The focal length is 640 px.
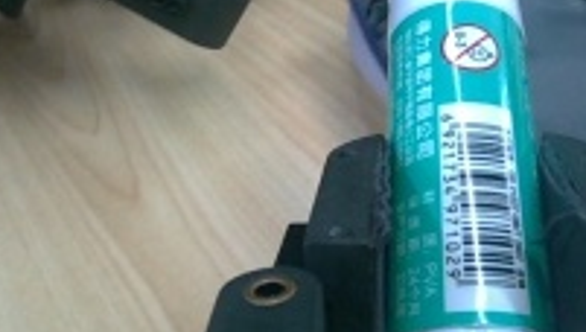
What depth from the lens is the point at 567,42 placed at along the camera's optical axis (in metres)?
0.221

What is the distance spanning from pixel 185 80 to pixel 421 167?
0.602ft

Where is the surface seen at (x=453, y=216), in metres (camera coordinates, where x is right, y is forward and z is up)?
(0.022, 0.086, -0.007)

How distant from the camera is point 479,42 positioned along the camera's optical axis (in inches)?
4.06

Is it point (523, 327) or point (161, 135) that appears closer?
point (523, 327)

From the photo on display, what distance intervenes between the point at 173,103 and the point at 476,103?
0.177 meters

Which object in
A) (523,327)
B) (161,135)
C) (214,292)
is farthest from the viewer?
(161,135)

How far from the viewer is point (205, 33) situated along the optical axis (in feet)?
0.743

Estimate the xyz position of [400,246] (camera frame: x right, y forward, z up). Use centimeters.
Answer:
(1.5, 8.8, -1.1)

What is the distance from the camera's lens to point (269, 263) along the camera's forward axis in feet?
0.652

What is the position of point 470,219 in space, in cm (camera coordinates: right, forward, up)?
(2.5, 8.5, -0.7)

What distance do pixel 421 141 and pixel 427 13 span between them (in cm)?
3.1

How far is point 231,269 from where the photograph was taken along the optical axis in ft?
0.657

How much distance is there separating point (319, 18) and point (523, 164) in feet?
0.637

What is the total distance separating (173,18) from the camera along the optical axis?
22.3 centimetres

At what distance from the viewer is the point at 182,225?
0.706 feet

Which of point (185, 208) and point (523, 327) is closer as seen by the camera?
point (523, 327)

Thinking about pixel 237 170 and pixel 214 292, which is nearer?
pixel 214 292

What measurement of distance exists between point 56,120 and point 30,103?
0.71 inches

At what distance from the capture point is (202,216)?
0.708 feet

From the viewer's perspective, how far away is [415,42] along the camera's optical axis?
0.109 m

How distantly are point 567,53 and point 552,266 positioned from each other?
0.160 metres

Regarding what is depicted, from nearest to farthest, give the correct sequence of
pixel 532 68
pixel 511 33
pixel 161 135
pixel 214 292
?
pixel 511 33 < pixel 214 292 < pixel 532 68 < pixel 161 135
